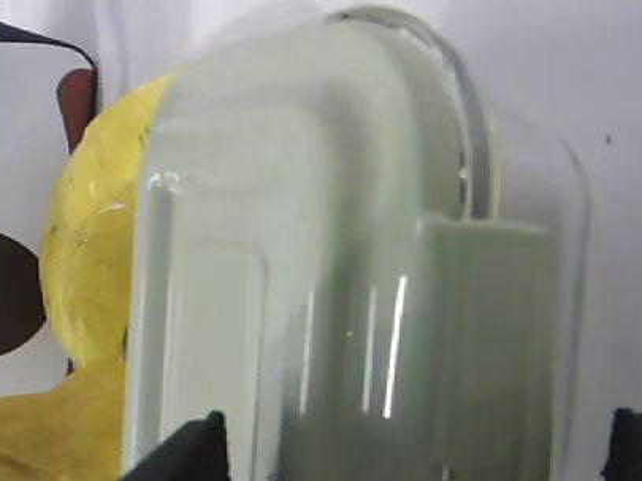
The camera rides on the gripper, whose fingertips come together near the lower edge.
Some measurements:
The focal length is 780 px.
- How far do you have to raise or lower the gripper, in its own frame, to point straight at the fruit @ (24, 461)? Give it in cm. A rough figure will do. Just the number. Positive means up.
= -6
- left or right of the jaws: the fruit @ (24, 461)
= left
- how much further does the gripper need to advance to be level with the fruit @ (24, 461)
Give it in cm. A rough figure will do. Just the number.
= 9
